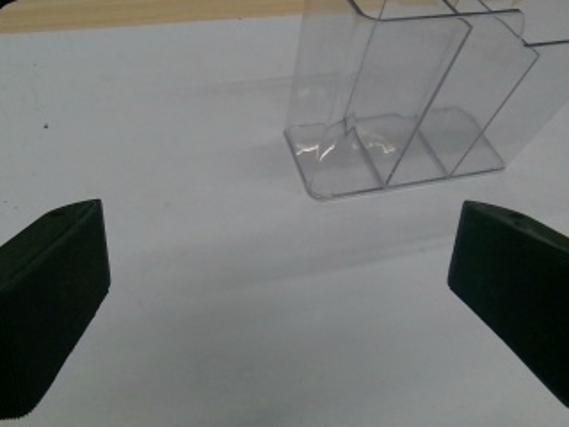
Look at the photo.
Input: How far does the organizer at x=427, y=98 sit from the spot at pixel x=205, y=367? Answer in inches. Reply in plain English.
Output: The spot at pixel x=205, y=367 and the organizer at x=427, y=98 sit about 6 in from each other.
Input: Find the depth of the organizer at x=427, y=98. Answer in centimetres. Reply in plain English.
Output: Measured from the camera, the organizer at x=427, y=98 is 18 cm away.
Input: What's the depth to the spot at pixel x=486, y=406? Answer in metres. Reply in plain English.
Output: Along the camera's viewing axis, the spot at pixel x=486, y=406 is 0.16 m out.
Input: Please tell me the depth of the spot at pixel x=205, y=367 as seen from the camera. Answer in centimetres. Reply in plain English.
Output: From the lens, the spot at pixel x=205, y=367 is about 16 cm away.
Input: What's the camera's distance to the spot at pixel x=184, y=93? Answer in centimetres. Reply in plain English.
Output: Along the camera's viewing axis, the spot at pixel x=184, y=93 is 26 cm out.
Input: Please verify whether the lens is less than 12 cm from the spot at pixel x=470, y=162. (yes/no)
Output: No
